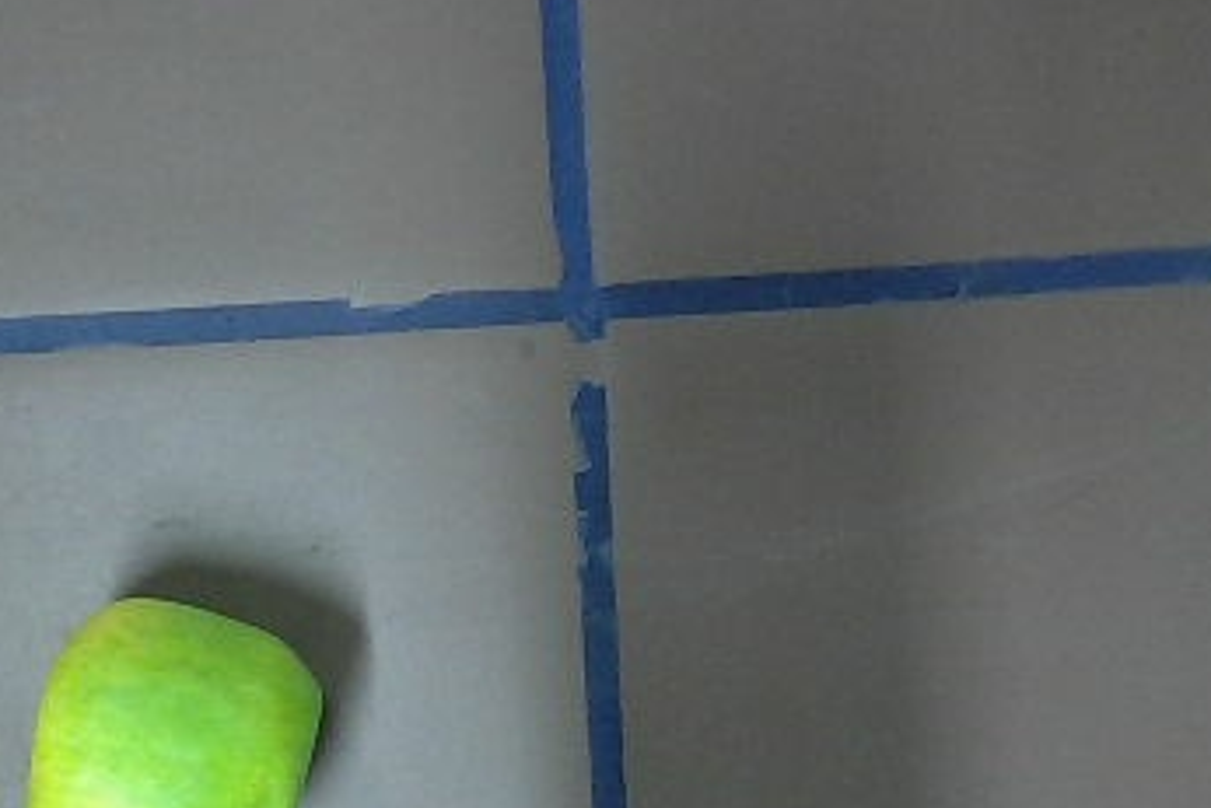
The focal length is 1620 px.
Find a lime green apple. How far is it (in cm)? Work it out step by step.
Position in the image: (180, 718)
Endpoints: (39, 726), (296, 797)
Apparent span = √((296 - 39)² + (797 - 726)²) = 267 px
True span ≈ 6.5 cm
Depth = focal length · true span / apparent span = 1620 · 6.5 / 267 = 39.4 cm
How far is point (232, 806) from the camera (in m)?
0.393
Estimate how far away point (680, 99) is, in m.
0.427
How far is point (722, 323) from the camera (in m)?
0.437
